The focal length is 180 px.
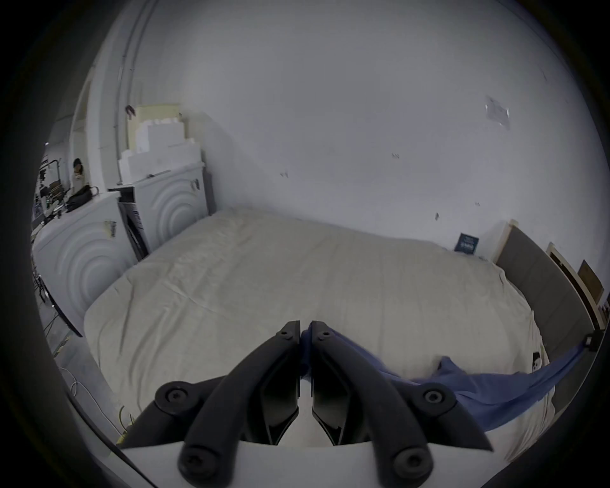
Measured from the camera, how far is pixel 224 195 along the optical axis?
128.6 cm

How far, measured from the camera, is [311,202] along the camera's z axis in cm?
111.4

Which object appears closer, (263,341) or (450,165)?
(263,341)

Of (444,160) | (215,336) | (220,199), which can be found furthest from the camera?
(220,199)

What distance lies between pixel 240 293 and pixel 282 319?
172 mm

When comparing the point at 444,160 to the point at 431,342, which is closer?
the point at 431,342

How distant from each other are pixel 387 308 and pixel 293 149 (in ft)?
3.165

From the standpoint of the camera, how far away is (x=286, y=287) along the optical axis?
60.4 centimetres

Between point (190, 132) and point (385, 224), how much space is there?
162.7cm

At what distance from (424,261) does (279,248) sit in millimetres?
728

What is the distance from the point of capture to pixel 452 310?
0.510 meters

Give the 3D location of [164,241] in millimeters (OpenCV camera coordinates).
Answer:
(-860, -18, 879)

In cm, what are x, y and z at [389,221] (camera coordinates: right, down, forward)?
(51.1, -14.0, 101.7)

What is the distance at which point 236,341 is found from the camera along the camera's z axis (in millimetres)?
413

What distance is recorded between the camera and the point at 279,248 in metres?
0.804

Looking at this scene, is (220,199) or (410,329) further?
(220,199)

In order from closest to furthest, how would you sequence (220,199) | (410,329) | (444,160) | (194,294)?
(410,329) → (194,294) → (444,160) → (220,199)

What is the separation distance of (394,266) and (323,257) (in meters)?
0.326

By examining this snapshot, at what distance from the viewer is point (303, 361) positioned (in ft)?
0.280

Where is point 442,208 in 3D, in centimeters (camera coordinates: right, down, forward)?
(82.3, -21.4, 86.7)

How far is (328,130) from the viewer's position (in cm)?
86.9

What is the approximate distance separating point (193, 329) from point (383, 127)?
1199mm

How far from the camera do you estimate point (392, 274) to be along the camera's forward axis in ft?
2.279
